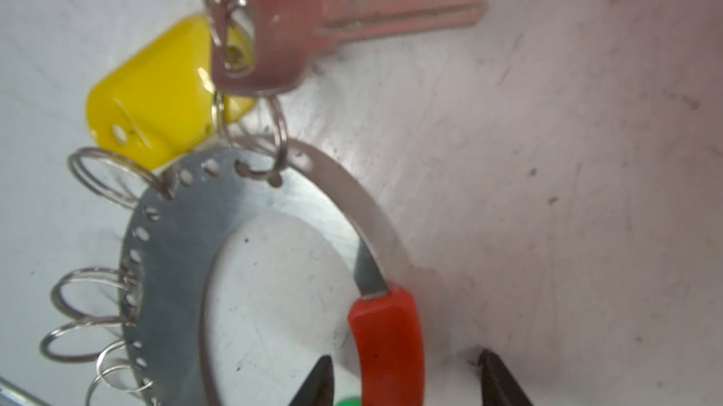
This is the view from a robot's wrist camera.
**What is the projected distance from the fingertips to the yellow-tagged key along the approach direction in centimeters?**
2.0 centimeters

**Sideways move to line up with the yellow-tagged key, please. Report lengths in centimeters.**
left 5.8 centimeters

